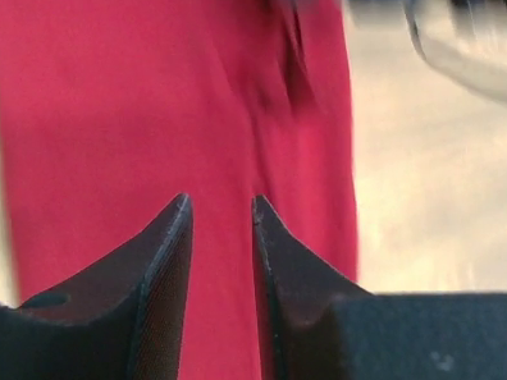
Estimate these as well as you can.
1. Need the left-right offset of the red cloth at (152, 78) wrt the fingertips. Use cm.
4.3 centimetres left
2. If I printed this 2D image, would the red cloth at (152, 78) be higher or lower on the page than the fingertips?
higher
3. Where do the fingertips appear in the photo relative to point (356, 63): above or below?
below
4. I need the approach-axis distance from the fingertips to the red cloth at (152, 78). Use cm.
about 12.9 centimetres
